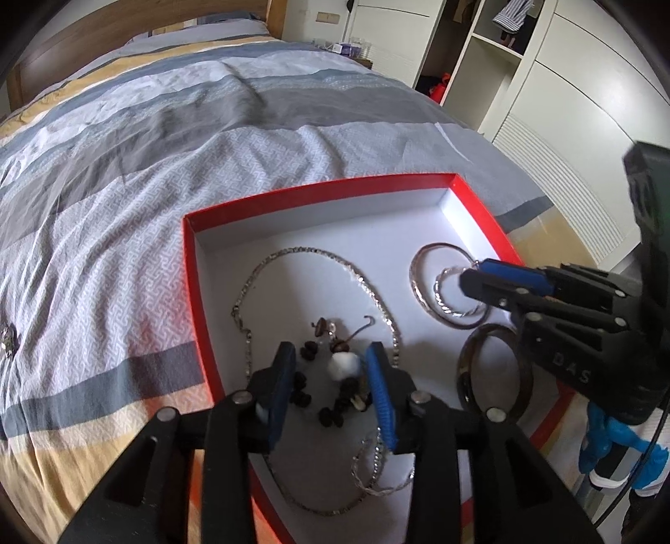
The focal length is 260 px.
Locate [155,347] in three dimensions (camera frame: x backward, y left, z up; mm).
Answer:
(-112, 96, -36)

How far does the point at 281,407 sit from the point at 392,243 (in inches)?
5.36

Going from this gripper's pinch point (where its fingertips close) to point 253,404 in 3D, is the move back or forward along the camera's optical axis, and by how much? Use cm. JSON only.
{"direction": "back", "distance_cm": 5.7}

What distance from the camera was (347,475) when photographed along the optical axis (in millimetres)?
106

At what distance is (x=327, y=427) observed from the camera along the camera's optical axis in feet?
0.378

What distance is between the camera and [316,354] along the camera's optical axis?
5.25 inches

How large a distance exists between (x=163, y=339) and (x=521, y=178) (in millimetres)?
476

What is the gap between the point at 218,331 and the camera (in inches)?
4.87

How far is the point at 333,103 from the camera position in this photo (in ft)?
0.976

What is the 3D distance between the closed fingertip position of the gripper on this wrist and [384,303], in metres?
0.047

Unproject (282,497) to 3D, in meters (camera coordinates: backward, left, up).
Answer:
(-0.093, 0.025, -0.108)

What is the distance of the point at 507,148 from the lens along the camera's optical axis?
785 millimetres

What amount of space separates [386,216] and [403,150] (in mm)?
117

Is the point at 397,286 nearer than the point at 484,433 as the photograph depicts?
No

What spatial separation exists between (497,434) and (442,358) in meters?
0.094

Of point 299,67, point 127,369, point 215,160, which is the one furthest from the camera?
point 299,67

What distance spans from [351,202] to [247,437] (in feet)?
0.484

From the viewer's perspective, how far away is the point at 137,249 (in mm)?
137

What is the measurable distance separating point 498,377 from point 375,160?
215 mm

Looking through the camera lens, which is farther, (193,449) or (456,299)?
(456,299)

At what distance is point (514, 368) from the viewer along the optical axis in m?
0.151

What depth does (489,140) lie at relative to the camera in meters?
0.841

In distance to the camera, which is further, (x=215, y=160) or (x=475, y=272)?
(x=215, y=160)

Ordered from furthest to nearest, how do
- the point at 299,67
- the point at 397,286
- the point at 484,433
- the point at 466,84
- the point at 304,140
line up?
the point at 466,84 > the point at 299,67 > the point at 304,140 > the point at 397,286 > the point at 484,433

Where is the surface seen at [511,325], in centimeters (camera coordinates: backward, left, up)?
(-16.5, -14.2, -3.5)

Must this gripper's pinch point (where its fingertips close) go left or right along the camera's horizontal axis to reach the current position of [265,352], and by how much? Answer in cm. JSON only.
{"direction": "left", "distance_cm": 3.5}

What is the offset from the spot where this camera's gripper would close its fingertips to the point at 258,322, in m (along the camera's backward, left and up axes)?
(-0.006, 0.040, 0.012)
